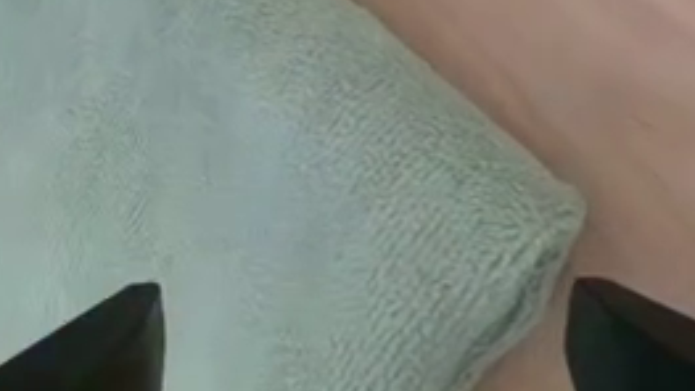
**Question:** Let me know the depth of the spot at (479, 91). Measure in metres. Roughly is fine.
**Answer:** It's 0.18 metres away.

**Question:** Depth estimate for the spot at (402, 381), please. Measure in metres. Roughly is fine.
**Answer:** I'd say 0.17 metres.

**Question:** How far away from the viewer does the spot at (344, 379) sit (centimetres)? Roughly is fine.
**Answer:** Looks like 17 centimetres.

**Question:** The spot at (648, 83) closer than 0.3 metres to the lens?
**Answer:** yes

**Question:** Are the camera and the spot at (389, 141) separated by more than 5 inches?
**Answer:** yes

